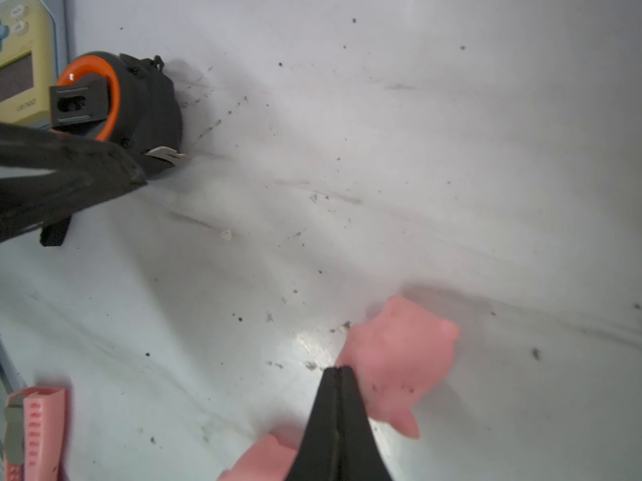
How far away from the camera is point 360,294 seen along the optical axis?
12.3 cm

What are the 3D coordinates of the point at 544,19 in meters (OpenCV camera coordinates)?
(0.091, -0.084, 0.100)

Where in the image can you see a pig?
[402,358]

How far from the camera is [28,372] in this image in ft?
0.624

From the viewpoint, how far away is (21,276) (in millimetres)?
194

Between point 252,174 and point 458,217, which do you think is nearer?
point 458,217

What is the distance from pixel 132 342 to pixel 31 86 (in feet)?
0.528

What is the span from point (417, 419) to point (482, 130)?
117 millimetres

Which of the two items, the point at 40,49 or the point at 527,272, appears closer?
the point at 527,272

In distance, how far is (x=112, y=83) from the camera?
0.124 meters

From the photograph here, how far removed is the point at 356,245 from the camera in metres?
0.123

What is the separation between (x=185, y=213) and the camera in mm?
152

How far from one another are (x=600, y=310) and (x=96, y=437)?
0.260m

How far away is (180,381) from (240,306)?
0.054 meters

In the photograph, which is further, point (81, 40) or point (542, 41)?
point (81, 40)

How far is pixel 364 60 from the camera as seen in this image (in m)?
0.122

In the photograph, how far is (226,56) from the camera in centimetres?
14.5

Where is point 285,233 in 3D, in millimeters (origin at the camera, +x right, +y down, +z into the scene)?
(-17, -4, 134)
